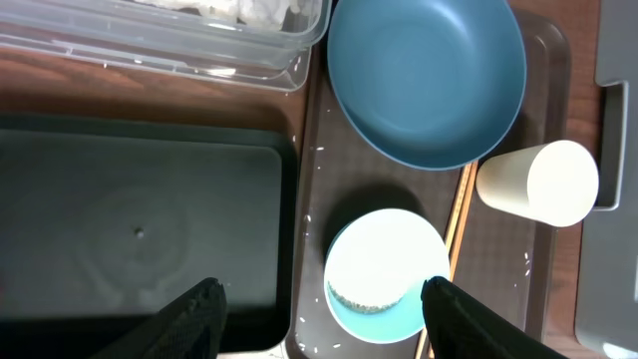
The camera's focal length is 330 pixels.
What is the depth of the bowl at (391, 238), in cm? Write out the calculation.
Actual size ≈ 12.4 cm
Edge pixels: (352, 335), (414, 213)
Size in pixels = √((414 − 352)² + (335 − 213)²) = 137 px
Depth = focal length × actual size ÷ size in pixels = 330 × 12.4 ÷ 137 = 29.9 cm
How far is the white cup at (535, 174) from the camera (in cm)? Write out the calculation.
Actual size ≈ 6.7 cm
Edge pixels: (529, 147), (547, 222)
Size in pixels = √((547 − 529)² + (222 − 147)²) = 77 px
Depth = focal length × actual size ÷ size in pixels = 330 × 6.7 ÷ 77 = 28.7 cm
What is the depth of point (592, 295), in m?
0.376
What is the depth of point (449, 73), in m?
0.348
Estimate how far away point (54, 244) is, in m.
0.270
